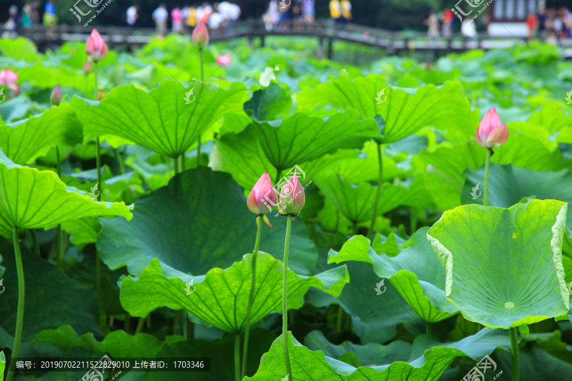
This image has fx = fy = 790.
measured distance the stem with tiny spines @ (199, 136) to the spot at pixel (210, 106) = 0.7 feet.
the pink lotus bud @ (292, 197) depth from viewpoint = 5.0 feet.
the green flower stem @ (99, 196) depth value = 7.2 feet.
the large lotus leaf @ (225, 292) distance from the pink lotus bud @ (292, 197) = 1.1 feet.
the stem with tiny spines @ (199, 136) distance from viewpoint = 7.3 feet.
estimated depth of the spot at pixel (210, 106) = 6.7 feet.
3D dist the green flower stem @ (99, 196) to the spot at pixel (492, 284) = 3.6 feet.
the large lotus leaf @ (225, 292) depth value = 5.7 feet.
